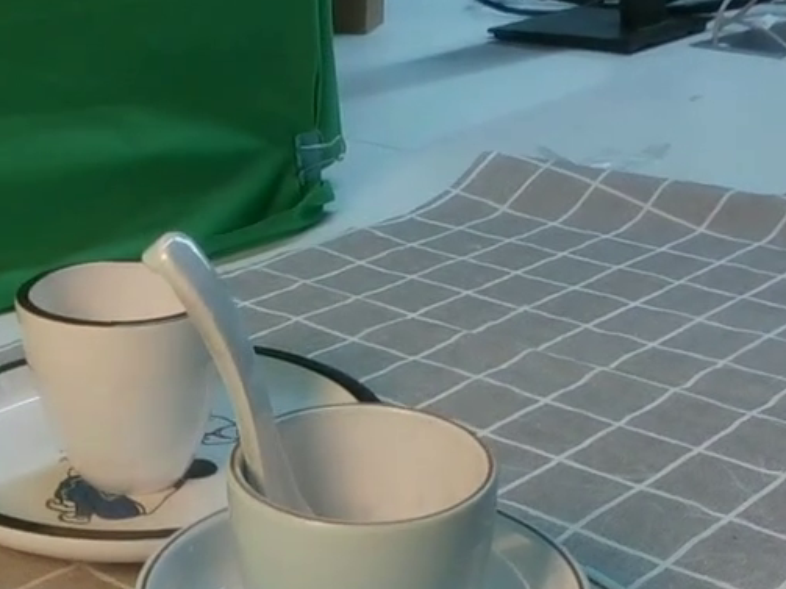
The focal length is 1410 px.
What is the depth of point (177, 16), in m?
0.780
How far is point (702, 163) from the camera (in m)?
1.057
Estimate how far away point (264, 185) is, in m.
0.874
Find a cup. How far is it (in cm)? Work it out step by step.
Location: (364, 574)
Edges: (239, 558), (488, 558)
Apparent size = 488 − 239 = 249 px
Real size ≈ 6.7 cm
Distance from the camera = focal length × real size ÷ apparent size = 1410 × 6.7 ÷ 249 = 37.9 cm
